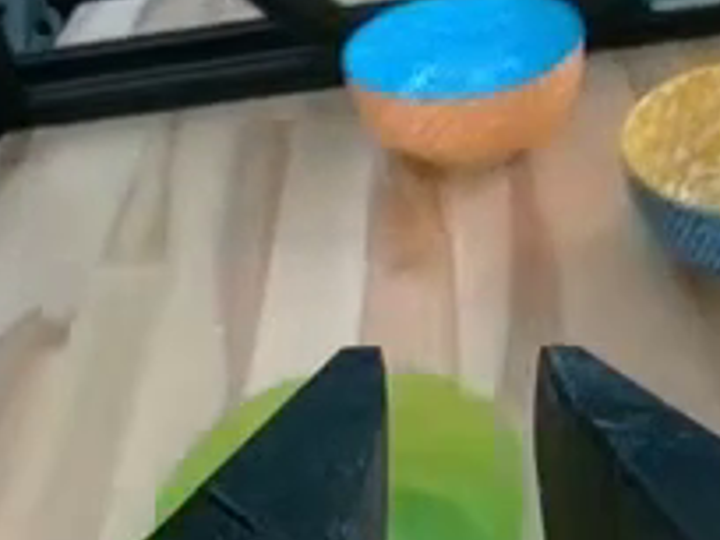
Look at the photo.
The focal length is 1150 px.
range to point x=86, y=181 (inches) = 24.9
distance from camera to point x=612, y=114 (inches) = 23.4
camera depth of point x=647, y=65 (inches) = 24.9
